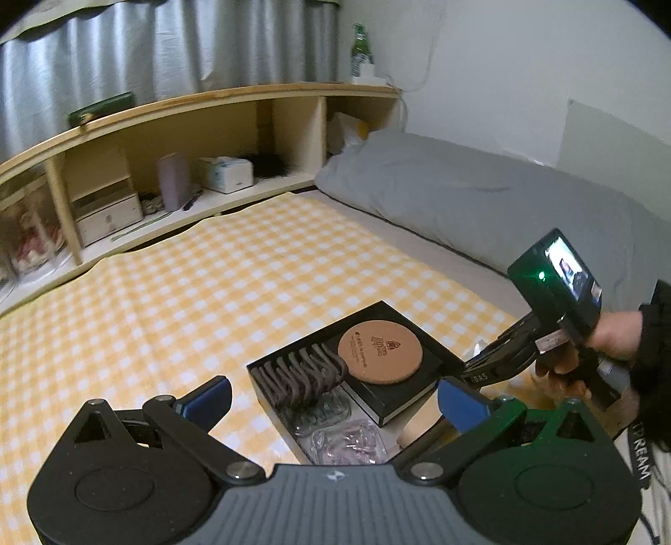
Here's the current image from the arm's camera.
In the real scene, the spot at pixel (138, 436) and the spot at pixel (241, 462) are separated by 46 mm, point to point.
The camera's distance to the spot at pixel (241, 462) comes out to 63 mm.
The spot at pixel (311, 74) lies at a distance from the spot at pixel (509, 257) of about 968 mm.
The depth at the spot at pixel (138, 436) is 81 mm.
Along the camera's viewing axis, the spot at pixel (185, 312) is 461 mm out.
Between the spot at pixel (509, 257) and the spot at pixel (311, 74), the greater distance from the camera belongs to the spot at pixel (311, 74).
